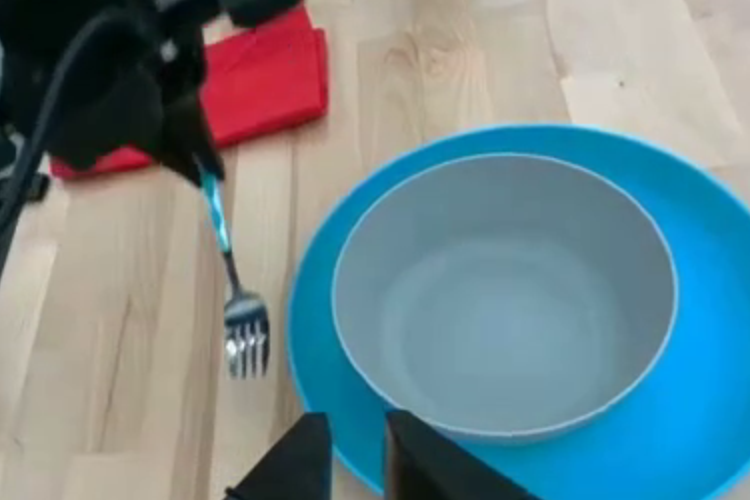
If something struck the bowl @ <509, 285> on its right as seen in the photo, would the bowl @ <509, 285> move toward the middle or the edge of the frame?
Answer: The middle
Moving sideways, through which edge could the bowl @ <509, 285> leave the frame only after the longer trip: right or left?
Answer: Left
